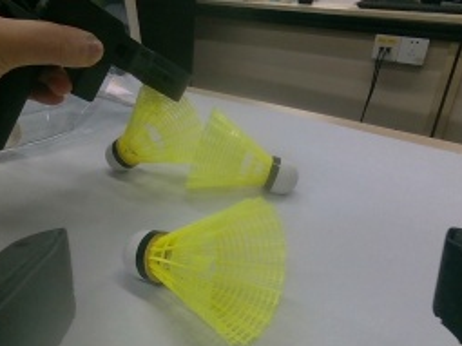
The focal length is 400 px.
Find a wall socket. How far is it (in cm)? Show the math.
Position in the image: (399, 48)
Edges: (374, 47), (426, 52)
Size in pixels = √((426 - 374)² + (52 - 47)²) = 52 px
True size ≈ 16.9 cm
Depth = focal length · true size / size in pixels = 400 · 16.9 / 52 = 130.0 cm
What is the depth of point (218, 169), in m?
0.287
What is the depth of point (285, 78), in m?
1.609
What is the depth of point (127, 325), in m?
0.185
